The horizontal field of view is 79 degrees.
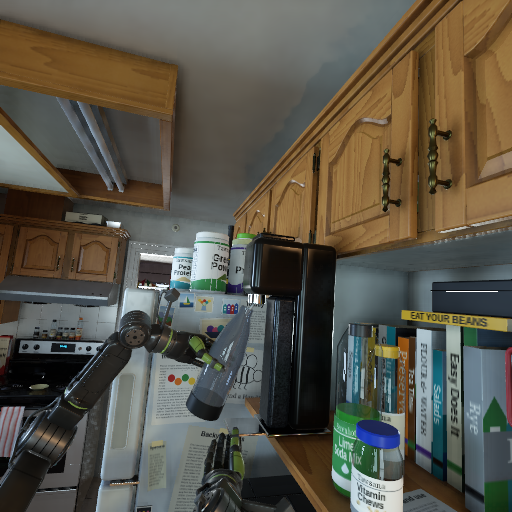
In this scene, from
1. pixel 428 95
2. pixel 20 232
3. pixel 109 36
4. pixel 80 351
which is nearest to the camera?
pixel 428 95

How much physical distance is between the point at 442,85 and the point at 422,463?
2.244ft

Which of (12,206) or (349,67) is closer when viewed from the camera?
(349,67)

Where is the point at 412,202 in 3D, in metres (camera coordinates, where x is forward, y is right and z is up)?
(0.561, 0.282, 0.097)

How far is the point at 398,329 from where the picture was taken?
703 millimetres

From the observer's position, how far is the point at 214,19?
0.872 m

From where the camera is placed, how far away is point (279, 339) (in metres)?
0.718

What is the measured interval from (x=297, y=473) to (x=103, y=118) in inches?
58.55

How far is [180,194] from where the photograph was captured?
2.464m

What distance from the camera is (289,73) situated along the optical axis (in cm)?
105.8

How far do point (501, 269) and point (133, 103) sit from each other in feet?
3.707

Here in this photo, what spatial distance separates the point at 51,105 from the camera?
53.53 inches

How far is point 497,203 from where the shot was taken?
1.334ft

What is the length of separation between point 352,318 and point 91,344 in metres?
2.660

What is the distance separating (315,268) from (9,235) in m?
2.800

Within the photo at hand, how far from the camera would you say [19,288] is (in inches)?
93.77

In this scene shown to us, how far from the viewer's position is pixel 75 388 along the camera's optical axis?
0.648m

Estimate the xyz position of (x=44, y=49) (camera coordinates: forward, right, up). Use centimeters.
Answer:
(95.1, -64.7, 63.2)

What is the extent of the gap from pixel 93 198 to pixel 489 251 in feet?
7.232

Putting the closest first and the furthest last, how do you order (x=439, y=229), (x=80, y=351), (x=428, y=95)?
(x=439, y=229) → (x=428, y=95) → (x=80, y=351)

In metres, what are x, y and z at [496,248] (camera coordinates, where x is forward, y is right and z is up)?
(0.552, 0.427, 0.013)

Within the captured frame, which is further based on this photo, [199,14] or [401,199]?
[199,14]
